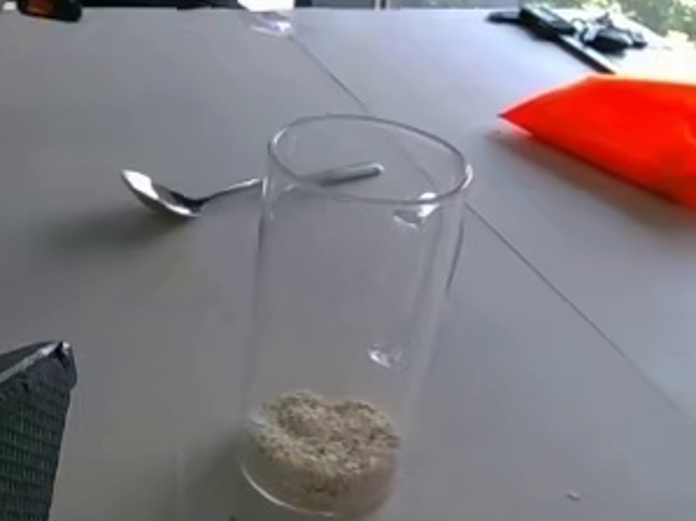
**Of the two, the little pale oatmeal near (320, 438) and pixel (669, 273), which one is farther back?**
pixel (669, 273)

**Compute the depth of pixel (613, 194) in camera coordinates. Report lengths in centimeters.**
about 59.6 centimeters

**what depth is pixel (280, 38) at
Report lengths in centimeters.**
about 78.3 centimeters

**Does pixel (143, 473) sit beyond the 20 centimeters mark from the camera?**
yes

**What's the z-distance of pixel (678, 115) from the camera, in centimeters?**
about 59.1 centimeters

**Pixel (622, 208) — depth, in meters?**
about 0.581 meters

